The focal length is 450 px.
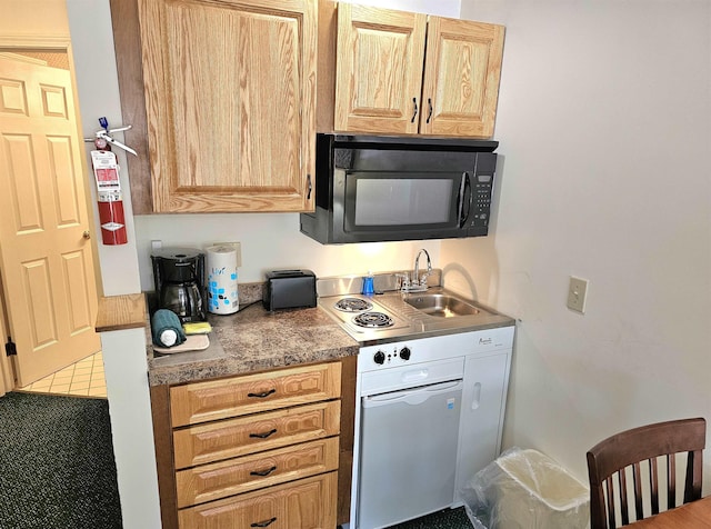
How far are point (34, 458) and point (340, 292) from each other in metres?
1.77

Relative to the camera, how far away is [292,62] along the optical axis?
157 cm

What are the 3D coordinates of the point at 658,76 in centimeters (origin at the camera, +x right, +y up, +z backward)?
(91, 57, -136)

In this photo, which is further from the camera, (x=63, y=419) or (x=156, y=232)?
(x=63, y=419)

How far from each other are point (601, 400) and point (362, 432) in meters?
0.88

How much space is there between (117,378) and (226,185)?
72 cm

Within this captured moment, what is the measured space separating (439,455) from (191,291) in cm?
123

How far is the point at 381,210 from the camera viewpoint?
180 cm

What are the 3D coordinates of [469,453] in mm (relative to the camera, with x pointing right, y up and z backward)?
(508, -845, -2018)

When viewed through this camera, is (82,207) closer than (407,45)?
No

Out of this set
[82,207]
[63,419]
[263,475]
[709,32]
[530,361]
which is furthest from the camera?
[82,207]

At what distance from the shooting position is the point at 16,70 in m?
2.68

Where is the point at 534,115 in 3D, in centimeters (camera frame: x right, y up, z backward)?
(71, 59, -178)

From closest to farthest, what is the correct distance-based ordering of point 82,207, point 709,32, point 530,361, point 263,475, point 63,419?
point 709,32 → point 263,475 → point 530,361 → point 63,419 → point 82,207

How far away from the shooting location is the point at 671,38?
132cm

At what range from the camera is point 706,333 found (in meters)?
1.30

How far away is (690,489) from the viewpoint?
46.3 inches

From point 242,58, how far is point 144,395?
1136 mm

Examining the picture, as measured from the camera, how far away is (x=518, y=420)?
2.00m

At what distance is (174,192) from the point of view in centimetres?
154

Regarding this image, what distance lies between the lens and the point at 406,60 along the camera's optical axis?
68.4 inches

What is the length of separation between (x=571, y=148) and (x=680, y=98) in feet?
1.22

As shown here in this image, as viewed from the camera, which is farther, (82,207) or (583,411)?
(82,207)
